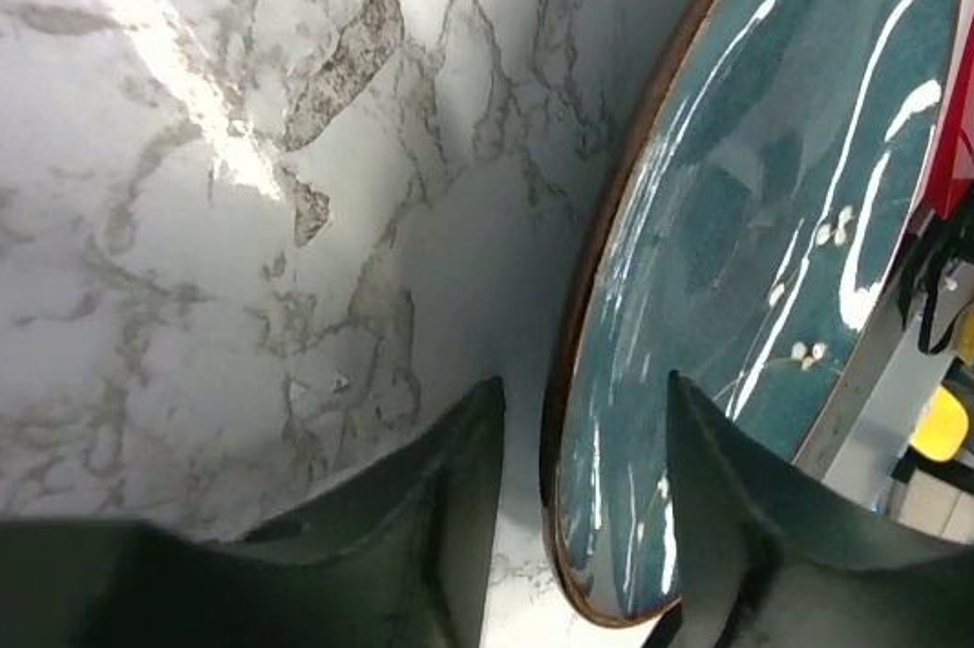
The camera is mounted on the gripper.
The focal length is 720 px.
- Camera distance of the blue plate at x=748, y=230 in centimeters?
- 21.5 cm.
- Tell me the sideways offset of the blue plate at x=748, y=230 relative to the end effector. In centimeters, please.
- Right by 4.9 cm.
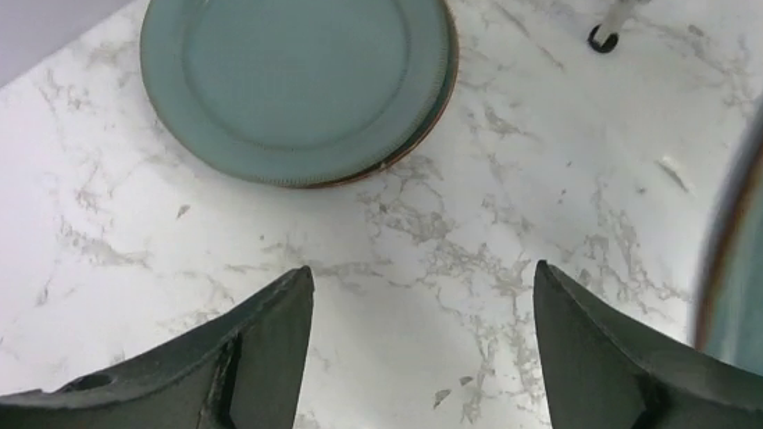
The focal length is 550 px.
- Camera distance of the dark teal plate at x=298, y=42 in centimeters?
- 40.8 cm.
- Tell me the sideways offset of the dark teal plate at x=298, y=42 relative to the end effector. In centimeters, please.
- Left by 9.5 cm.
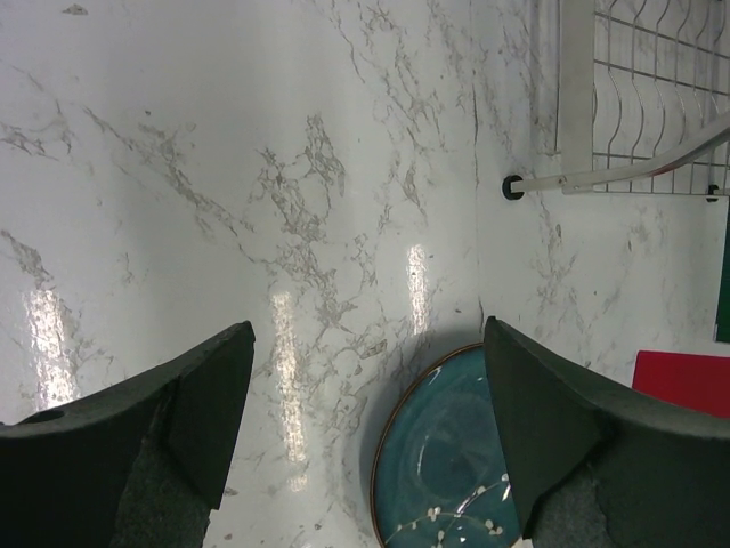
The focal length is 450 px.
- Camera distance of the blue plate at x=441, y=493 in centimeters?
- 40.3 cm.
- Tell me the sideways offset of the blue plate at x=441, y=493 relative to the end effector. In centimeters, please.
- Right by 6.5 cm.
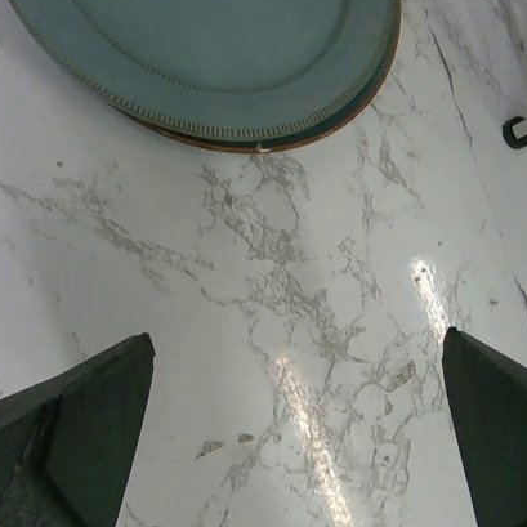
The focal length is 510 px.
- Camera distance of the blue plate at x=214, y=56 in centimeters?
- 27.2 cm.
- Tell me the sideways offset of the blue plate at x=214, y=56 relative to the end effector. In centimeters, please.
- Left by 4.5 cm.
